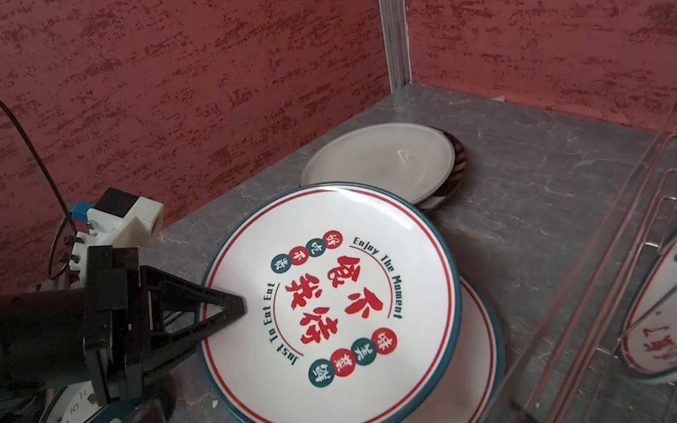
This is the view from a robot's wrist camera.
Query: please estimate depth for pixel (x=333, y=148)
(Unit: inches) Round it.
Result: Around 21 in
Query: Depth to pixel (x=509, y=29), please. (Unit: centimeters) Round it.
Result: Around 53 cm
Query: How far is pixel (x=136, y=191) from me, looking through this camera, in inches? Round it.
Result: Around 21 in
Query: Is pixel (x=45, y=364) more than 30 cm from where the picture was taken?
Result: No
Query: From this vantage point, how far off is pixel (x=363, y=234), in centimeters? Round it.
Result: Around 28 cm
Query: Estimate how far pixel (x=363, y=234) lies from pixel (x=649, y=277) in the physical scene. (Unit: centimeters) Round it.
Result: Around 22 cm
